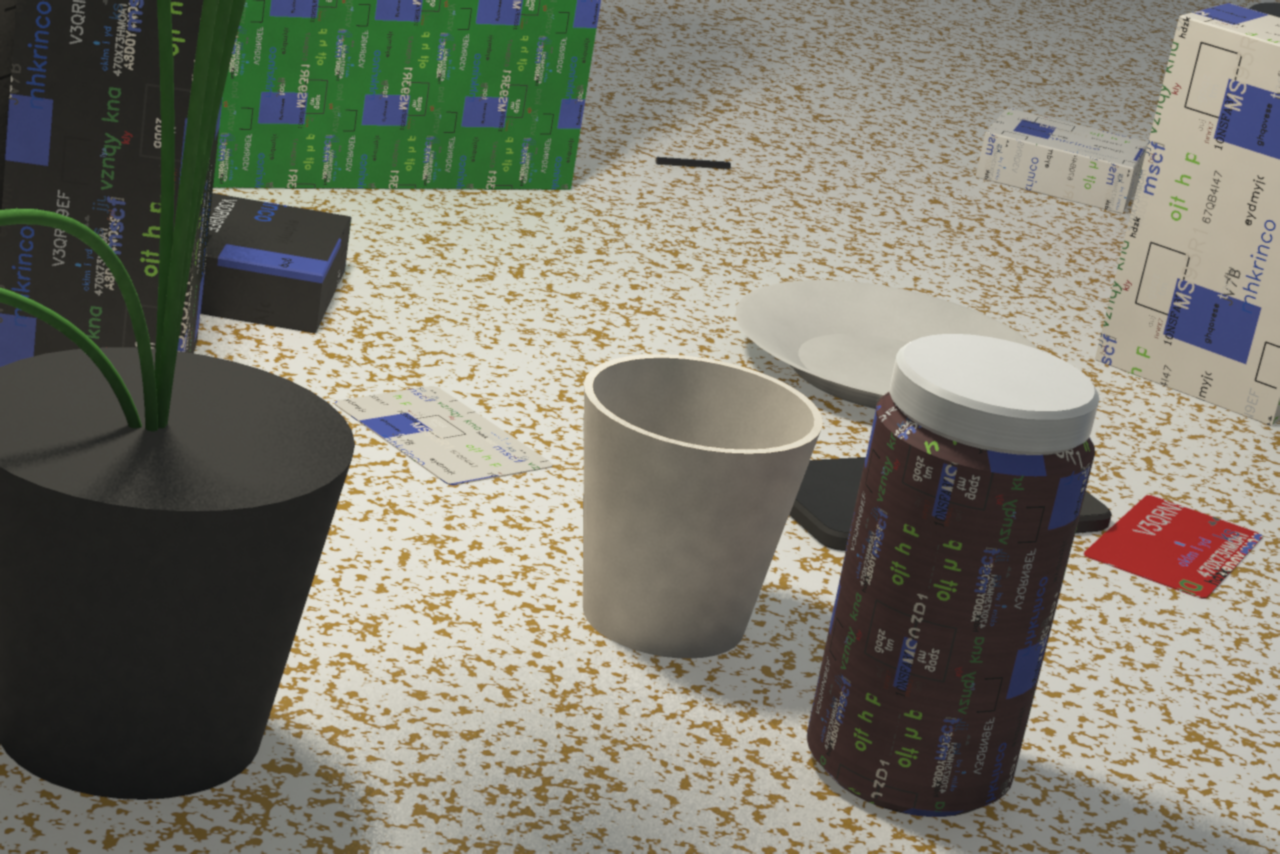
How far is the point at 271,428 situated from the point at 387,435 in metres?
0.273

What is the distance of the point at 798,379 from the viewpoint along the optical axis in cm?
120.9

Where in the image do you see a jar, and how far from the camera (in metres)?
[952,573], 0.820 metres

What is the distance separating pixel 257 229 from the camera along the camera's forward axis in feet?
3.912

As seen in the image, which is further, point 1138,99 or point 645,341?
point 1138,99

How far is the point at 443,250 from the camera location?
1293 millimetres

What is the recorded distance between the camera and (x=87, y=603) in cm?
75.4

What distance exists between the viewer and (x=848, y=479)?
1089mm

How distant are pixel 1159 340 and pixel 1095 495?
0.542ft

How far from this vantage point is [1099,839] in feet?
2.840

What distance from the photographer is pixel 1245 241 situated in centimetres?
123.8

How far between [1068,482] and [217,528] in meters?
0.266

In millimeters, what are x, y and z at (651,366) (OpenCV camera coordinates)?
(4, -22, 961)

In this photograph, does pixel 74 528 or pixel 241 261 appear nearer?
pixel 74 528

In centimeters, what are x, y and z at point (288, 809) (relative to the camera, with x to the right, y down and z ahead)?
(-10.8, 11.8, 80.2)

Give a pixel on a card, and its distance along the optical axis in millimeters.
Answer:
(1174, 546), 1099 millimeters

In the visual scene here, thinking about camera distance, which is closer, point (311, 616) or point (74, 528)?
point (74, 528)

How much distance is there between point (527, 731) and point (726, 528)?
102mm

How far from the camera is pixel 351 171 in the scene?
4.434 ft
